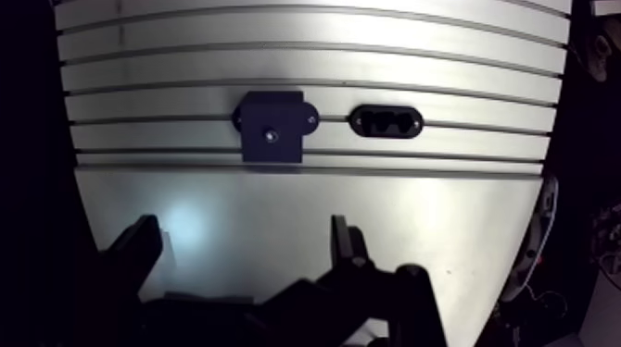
- Depth of the surface at x=257, y=61 from the viewer (mm)? Return JSON.
- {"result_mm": 449}
- Need the closer of the surface at x=449, y=39 and the surface at x=464, y=154 to the camera. Return JSON.
- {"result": "surface at x=449, y=39"}
- What depth does the camera see the surface at x=75, y=158 at (mm)? Return JSON.
- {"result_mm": 506}
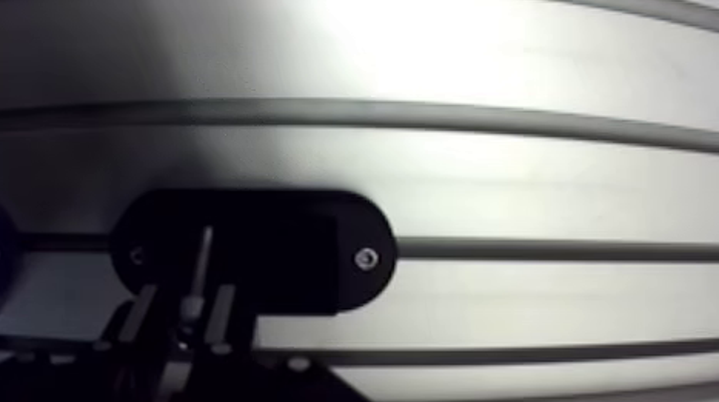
- Depth of the surface at x=86, y=241 from the viewer (mm)? Return JSON.
- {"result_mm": 212}
- What depth does the camera see the surface at x=76, y=284 at (mm)? Return JSON.
- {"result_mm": 213}
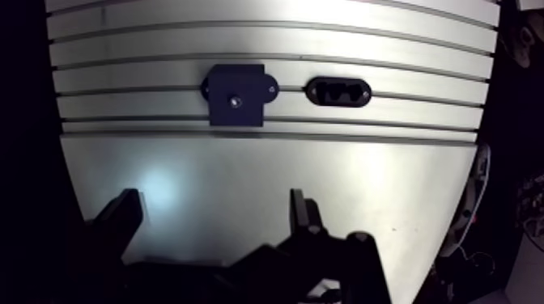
- Depth of the surface at x=437, y=232 from the viewer (mm)? Return JSON.
- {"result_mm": 590}
- What depth does the camera see the surface at x=125, y=22 at (mm)? Return JSON.
- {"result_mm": 411}
